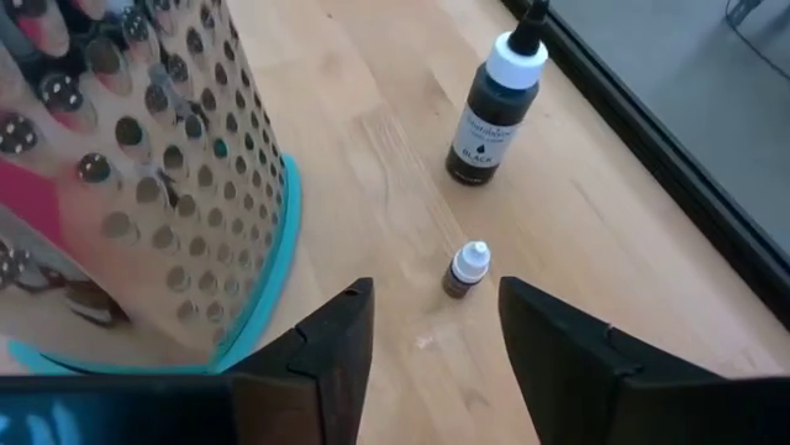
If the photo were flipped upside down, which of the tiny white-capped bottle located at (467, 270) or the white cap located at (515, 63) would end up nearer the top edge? the tiny white-capped bottle
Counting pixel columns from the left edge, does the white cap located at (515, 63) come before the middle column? no
